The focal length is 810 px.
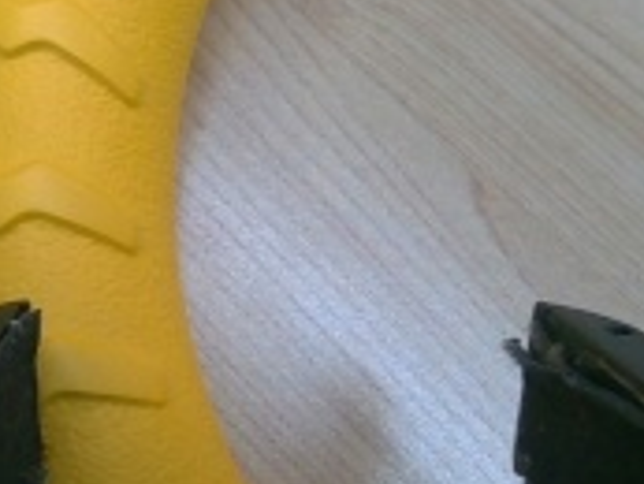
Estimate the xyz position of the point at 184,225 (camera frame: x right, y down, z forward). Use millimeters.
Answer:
(-26, -3, 150)

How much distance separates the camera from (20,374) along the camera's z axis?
80 millimetres

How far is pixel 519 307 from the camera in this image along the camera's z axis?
15.6cm

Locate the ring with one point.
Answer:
(65,169)

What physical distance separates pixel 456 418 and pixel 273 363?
0.04 m

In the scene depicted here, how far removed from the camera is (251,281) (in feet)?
0.49

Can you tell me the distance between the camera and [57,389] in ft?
0.33

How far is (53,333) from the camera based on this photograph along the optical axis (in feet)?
0.34

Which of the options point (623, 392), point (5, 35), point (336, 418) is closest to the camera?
point (623, 392)

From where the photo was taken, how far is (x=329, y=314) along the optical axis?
0.15 metres

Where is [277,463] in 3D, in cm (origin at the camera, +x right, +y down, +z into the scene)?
(-0.8, 4.0, 14.4)

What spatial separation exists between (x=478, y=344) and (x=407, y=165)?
0.04 meters

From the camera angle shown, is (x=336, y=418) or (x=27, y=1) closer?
(x=27, y=1)

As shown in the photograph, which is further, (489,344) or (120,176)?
(489,344)

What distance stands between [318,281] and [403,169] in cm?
2.7

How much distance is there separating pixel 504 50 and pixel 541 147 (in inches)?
0.80

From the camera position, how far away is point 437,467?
148mm

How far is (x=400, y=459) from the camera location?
0.482 feet
